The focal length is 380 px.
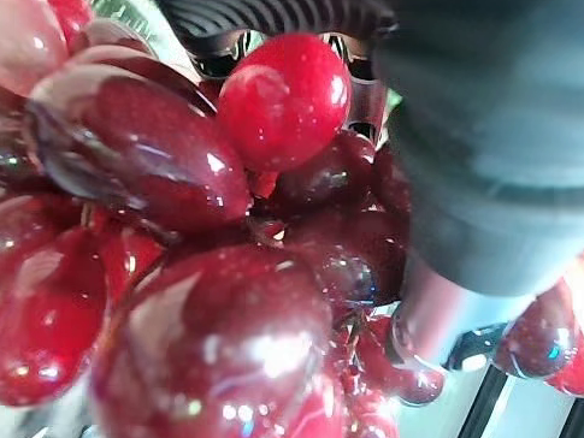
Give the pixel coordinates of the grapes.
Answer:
(177, 284)

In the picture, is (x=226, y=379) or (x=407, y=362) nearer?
(x=226, y=379)

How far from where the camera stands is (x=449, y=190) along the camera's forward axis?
0.201 ft

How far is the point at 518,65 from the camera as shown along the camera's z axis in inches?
1.87

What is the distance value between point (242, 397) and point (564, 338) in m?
0.09

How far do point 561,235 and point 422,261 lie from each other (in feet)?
0.08

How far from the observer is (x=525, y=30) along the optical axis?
4.5 cm

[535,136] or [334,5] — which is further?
[334,5]

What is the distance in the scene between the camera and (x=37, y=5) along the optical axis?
0.11 meters

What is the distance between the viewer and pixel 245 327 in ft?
0.23

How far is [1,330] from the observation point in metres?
0.09

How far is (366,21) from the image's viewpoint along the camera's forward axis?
0.07 meters

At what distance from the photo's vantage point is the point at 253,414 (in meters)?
0.07

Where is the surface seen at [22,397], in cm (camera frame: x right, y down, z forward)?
(-5.9, 3.9, 8.7)

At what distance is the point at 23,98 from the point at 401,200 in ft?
0.35

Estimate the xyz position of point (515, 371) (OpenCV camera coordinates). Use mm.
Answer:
(64, 44, 100)

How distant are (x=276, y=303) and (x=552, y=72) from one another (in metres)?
0.06
